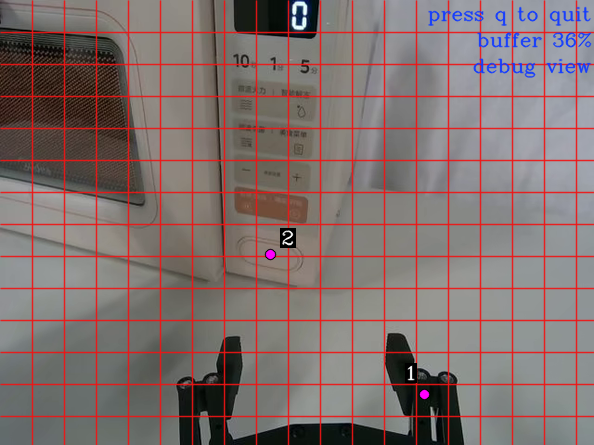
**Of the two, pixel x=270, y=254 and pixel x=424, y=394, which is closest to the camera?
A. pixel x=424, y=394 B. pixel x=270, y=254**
A

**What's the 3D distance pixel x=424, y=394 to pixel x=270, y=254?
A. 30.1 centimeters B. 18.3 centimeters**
B

